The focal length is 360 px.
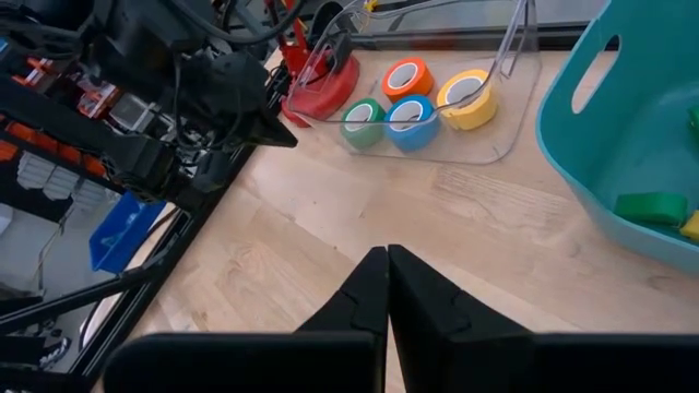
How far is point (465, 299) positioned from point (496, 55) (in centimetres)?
42.1

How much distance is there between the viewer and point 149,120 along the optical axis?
1985mm

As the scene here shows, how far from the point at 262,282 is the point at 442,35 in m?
0.407

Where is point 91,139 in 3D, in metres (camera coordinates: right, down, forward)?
(-0.363, -0.083, 0.491)

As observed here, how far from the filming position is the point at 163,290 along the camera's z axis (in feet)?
1.977

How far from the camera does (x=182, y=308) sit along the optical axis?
545mm

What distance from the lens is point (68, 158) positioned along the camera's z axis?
2189mm

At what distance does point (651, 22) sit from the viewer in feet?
0.739

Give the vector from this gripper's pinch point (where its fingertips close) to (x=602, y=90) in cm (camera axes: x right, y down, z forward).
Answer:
(16.2, -9.3, 13.0)

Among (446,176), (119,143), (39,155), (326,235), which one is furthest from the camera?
(39,155)

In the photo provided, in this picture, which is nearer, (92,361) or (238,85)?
(238,85)

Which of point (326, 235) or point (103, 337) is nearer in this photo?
point (326, 235)

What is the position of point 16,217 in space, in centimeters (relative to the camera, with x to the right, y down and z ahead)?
(-338.8, 19.6, 355.5)

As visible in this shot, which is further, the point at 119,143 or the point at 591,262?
the point at 119,143

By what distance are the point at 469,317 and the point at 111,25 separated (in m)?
0.339

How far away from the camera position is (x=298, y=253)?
453 millimetres

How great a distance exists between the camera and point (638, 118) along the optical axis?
0.281 metres

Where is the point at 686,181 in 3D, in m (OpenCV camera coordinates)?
(0.240, -0.012, 0.249)

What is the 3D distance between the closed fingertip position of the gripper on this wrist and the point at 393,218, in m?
0.286

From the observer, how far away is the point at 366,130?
42.2 centimetres

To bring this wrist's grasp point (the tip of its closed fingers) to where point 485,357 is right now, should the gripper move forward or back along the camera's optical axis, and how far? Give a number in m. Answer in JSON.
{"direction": "back", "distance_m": 0.065}

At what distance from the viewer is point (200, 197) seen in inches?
24.37

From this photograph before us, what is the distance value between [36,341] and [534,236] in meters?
3.494

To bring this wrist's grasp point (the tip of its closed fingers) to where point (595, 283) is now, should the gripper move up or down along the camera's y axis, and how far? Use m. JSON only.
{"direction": "down", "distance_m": 0.044}

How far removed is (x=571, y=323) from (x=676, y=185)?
0.125 meters

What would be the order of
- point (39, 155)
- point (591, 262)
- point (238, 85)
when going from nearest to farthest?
point (591, 262)
point (238, 85)
point (39, 155)

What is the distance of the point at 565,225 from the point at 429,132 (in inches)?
6.97
